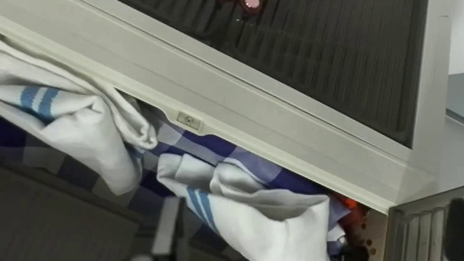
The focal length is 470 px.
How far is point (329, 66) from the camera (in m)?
0.416
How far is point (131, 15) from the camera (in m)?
0.364
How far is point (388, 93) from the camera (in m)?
0.431
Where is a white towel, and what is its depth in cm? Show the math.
Position in the image: (72, 111)
Edges: (40, 139), (81, 78)
Size in pixels = sqrt((81 - 40)**2 + (139 - 78)**2) = 73 px
True size ~ 5.4 cm
Depth = focal length * true size / size in pixels = 470 * 5.4 / 73 = 34.8 cm
